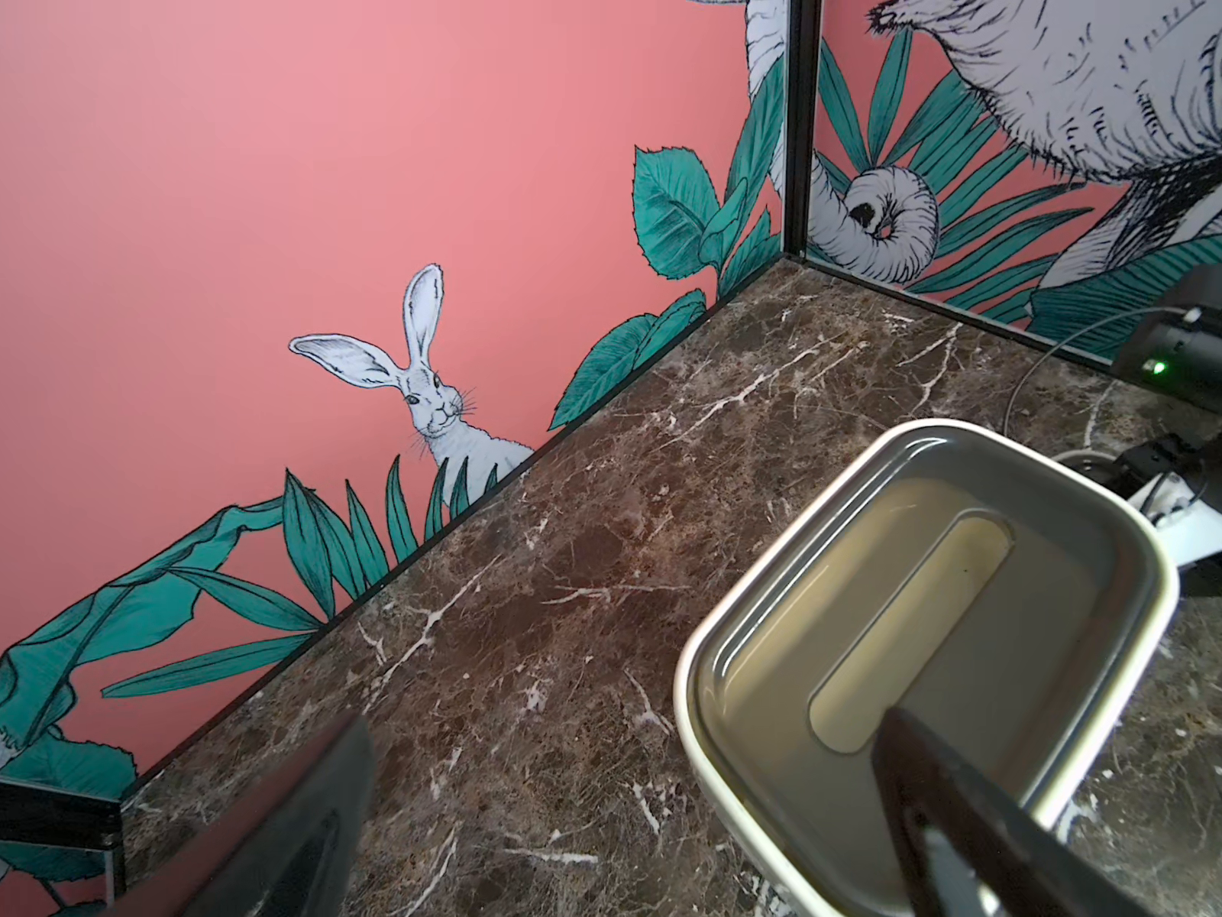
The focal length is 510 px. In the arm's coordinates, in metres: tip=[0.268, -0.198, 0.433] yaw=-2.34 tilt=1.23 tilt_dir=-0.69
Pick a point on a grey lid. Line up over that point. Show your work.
Grey lid: at (964, 590)
Where the gripper would land: (741, 903)
Gap right in the image ~ 0.117 m
Gap up in the image ~ 0.072 m
Image right, in the arm's axes = (cos(yaw), sin(yaw)) = (cos(-2.34), sin(-2.34)) = (-0.696, -0.718)
Image up, in the arm's axes = (-sin(yaw), cos(yaw)) = (0.718, -0.696)
Move = gap right * image right + gap up * image up = 0.117 * (-0.696, -0.718) + 0.072 * (0.718, -0.696) = (-0.030, -0.134) m
Goal = tip + move = (0.268, -0.198) + (-0.030, -0.134) = (0.238, -0.332) m
Length of the move = sqrt((-0.030)**2 + (-0.134)**2) = 0.137 m
Lined up before moving (within 0.02 m)? 0.137 >= 0.02, so no
